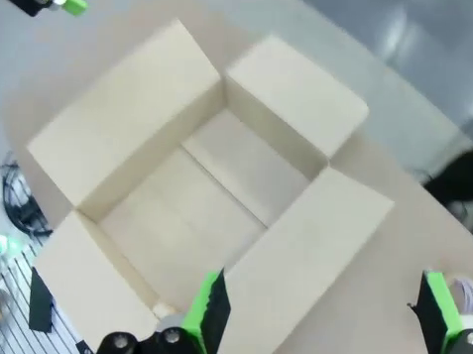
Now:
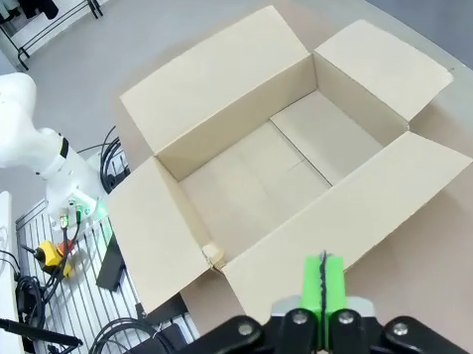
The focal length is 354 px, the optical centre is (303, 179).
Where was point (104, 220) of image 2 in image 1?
[19, 257]
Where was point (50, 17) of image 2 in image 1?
out of view
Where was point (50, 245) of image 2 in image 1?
out of view
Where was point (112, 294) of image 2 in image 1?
[48, 335]
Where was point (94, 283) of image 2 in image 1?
[27, 326]
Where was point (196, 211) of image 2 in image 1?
[124, 255]
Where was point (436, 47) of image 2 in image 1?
[320, 16]
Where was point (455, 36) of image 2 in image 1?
[340, 4]
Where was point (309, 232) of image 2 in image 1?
[253, 281]
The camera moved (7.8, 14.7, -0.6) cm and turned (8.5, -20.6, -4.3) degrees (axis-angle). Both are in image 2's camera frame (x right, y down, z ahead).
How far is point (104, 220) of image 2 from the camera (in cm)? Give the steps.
In image 1: (19, 257)
Lens distortion: too large to triangulate
Depth by eye: about 81.7 cm
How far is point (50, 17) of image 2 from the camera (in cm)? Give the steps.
In image 1: out of view, so can't triangulate
Depth by eye: about 274.9 cm
